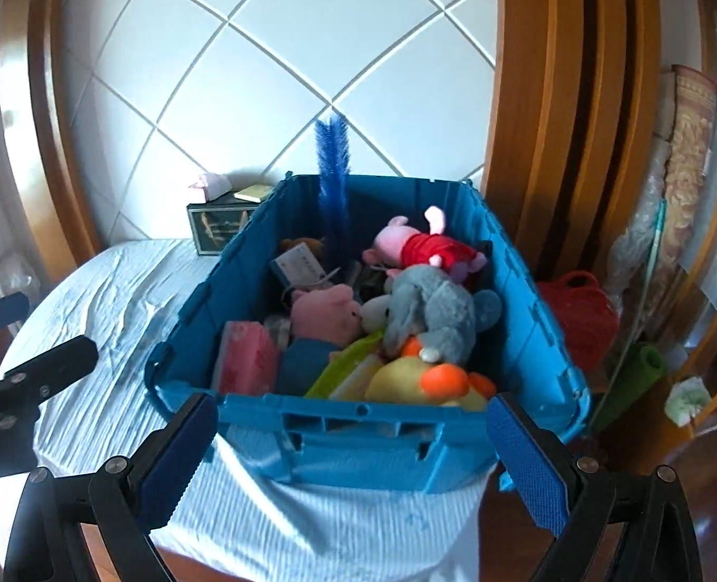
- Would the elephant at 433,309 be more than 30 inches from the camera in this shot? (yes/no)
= No.
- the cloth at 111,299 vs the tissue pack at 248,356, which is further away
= cloth
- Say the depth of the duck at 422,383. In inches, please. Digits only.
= 12.7
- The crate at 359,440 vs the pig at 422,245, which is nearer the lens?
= crate
